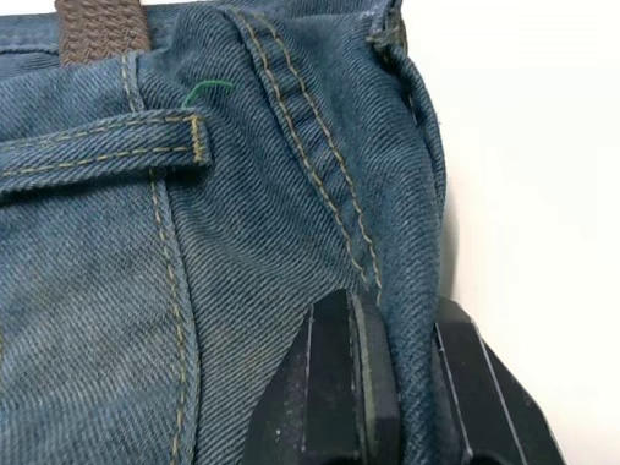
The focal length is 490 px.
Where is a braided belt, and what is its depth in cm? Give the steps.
Location: (98, 21)
Edge pixels: (61, 27), (147, 19)
Size in pixels = √((147 − 61)² + (27 − 19)²) = 86 px
Physical size ≈ 2.2 cm
Distance = focal length × physical size ÷ size in pixels = 490 × 2.2 ÷ 86 = 12.5 cm
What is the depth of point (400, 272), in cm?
8.0
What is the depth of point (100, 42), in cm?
12.8
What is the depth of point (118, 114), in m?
0.11
